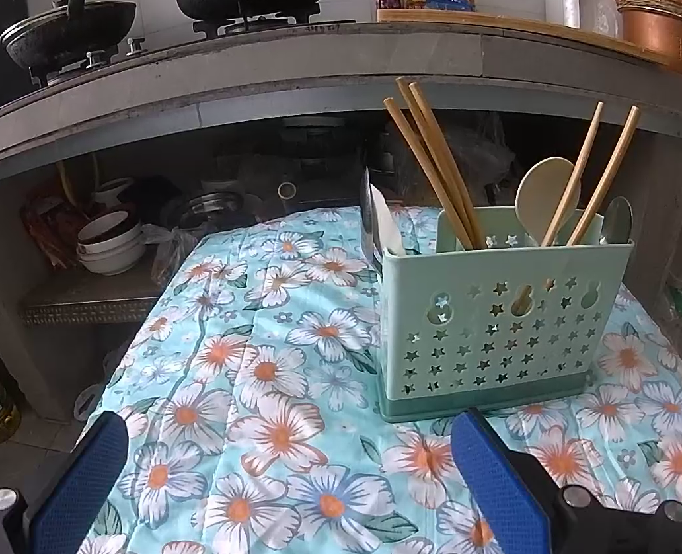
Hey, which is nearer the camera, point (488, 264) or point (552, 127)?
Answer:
point (488, 264)
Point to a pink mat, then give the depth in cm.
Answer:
pink mat not visible
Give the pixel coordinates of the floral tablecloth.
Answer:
(262, 477)
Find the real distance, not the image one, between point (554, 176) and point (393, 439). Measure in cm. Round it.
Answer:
22
